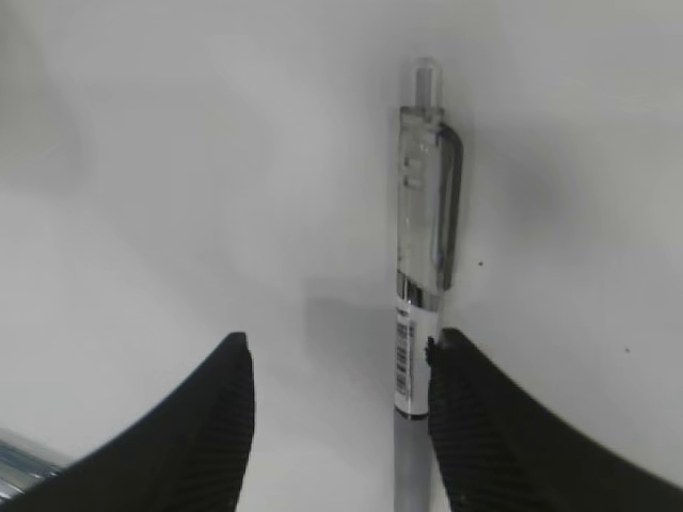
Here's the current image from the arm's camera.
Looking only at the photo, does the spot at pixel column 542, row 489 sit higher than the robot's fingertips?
no
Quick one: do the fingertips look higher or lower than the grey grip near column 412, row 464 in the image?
higher
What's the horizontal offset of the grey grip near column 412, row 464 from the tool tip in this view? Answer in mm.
21 right
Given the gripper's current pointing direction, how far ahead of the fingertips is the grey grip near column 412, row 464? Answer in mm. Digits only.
11
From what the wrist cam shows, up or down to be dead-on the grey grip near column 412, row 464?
down
